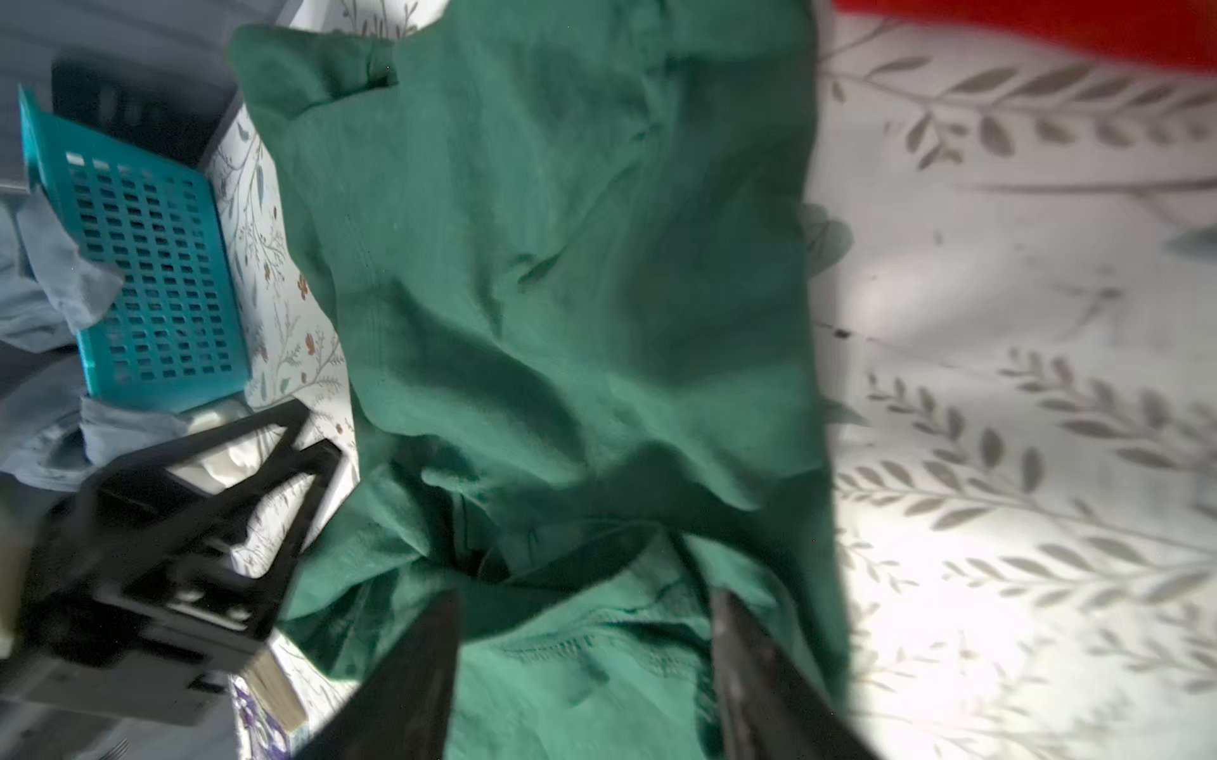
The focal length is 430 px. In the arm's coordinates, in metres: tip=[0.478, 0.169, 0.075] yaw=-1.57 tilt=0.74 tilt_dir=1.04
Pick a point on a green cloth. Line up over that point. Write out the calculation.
Green cloth: at (542, 167)
Where the gripper would land: (662, 544)
Error right in the picture ≈ -0.043 m
Error up in the picture ≈ 0.105 m
Picture right, in the arm's axes = (cos(yaw), sin(yaw)) = (cos(-1.57), sin(-1.57)) = (0.001, -1.000)
Picture up, in the arm's axes = (-sin(yaw), cos(yaw)) = (1.000, 0.001)
Move = error right * picture right + error up * picture up = -0.043 * (0.001, -1.000) + 0.105 * (1.000, 0.001) = (0.105, 0.043) m
Goal = tip + move = (0.478, 0.169) + (0.105, 0.043) = (0.583, 0.212) m
Length of the move = sqrt(0.105^2 + 0.043^2) = 0.113 m
Lined up before the move (within 0.02 m)? 0.113 >= 0.02, so no
